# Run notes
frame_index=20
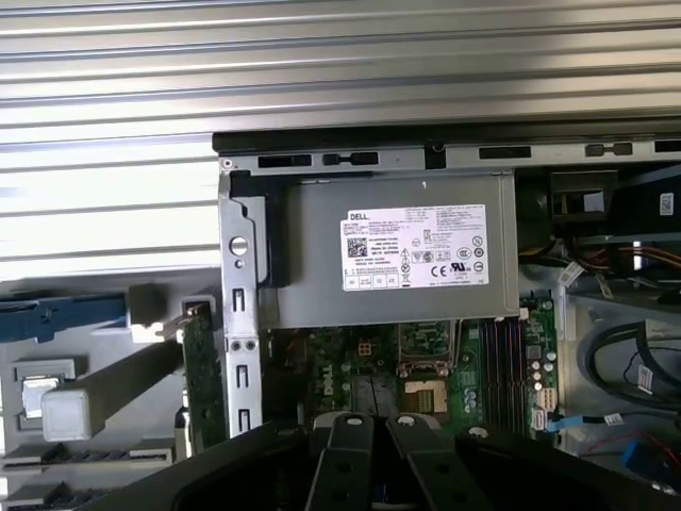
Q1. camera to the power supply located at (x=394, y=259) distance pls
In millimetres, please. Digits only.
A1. 224

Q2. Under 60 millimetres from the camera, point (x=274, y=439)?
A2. nope

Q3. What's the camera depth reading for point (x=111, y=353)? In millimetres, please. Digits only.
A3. 370

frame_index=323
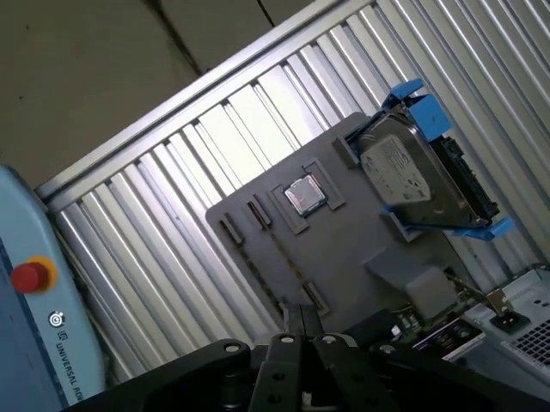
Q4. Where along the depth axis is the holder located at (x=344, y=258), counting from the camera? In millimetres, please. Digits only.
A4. 367

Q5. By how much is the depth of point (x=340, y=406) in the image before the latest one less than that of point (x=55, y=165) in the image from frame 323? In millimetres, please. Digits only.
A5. 748

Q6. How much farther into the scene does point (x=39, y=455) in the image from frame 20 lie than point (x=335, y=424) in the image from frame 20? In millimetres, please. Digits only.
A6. 240

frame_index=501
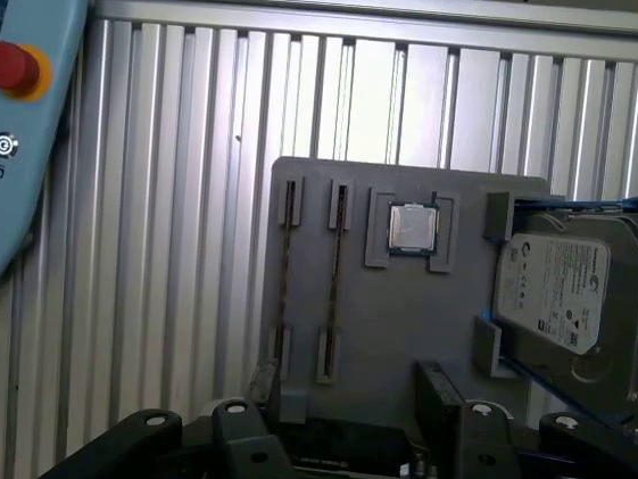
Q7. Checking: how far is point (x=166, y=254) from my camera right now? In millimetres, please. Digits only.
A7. 335

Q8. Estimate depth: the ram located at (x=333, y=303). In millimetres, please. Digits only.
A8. 332

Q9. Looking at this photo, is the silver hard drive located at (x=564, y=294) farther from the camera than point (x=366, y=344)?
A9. nope

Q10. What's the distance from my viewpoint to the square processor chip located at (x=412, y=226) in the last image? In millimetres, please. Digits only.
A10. 320

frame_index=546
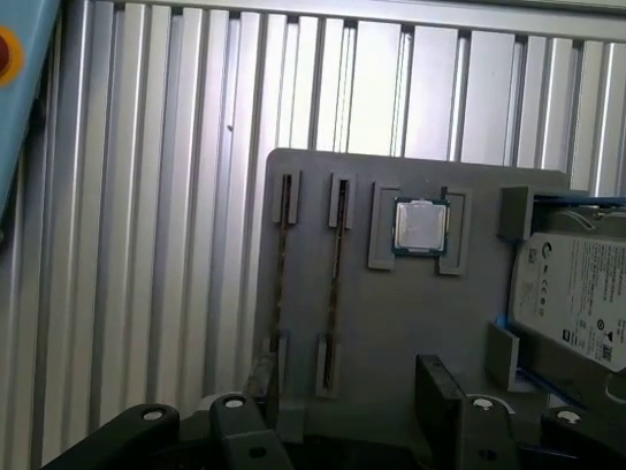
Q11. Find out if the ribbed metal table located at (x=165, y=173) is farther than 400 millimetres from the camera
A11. nope

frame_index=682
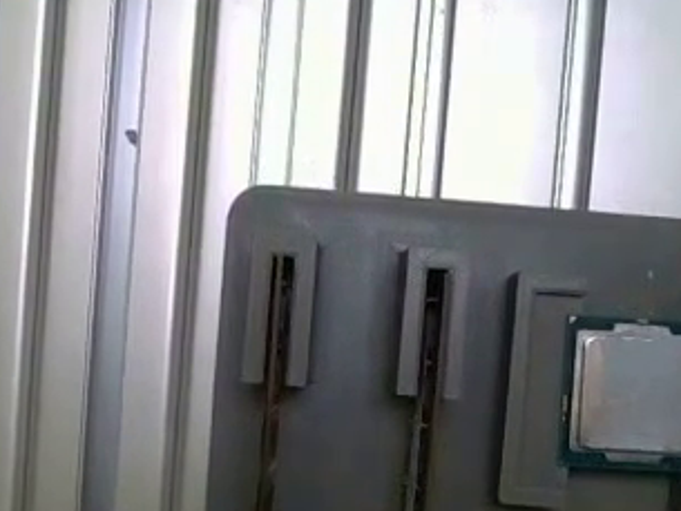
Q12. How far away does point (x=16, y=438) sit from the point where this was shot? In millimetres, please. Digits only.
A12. 223

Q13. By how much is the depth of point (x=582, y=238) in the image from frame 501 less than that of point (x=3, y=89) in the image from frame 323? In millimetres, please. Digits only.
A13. 871

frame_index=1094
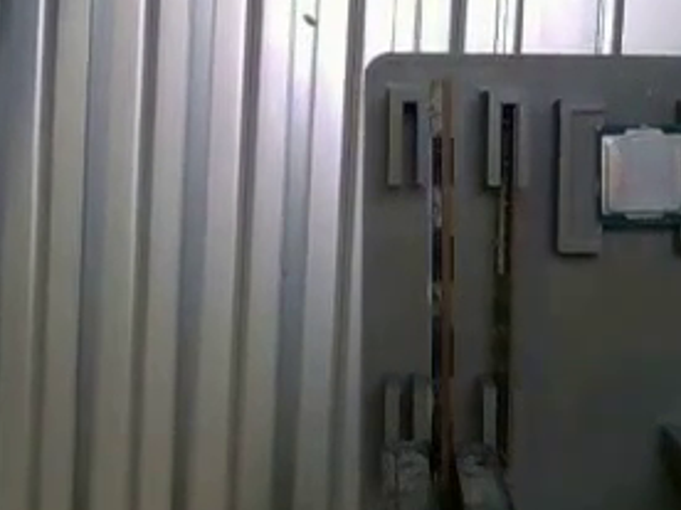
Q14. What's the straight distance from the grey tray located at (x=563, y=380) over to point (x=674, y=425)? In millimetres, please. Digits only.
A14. 47

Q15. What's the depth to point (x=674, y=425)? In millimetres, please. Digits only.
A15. 382

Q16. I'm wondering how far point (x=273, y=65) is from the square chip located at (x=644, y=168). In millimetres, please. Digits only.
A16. 146

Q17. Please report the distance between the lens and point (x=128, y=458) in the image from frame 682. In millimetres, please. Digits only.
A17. 223

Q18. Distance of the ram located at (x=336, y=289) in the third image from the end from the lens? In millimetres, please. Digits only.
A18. 305

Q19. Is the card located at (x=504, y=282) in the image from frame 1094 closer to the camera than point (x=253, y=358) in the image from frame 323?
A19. nope

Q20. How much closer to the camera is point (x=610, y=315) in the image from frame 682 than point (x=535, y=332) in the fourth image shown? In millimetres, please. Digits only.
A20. 49

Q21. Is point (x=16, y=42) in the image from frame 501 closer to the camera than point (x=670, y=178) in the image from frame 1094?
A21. yep

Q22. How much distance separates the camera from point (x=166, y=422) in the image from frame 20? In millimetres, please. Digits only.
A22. 371

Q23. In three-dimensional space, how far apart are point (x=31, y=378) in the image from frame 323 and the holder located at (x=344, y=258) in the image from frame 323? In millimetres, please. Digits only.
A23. 347

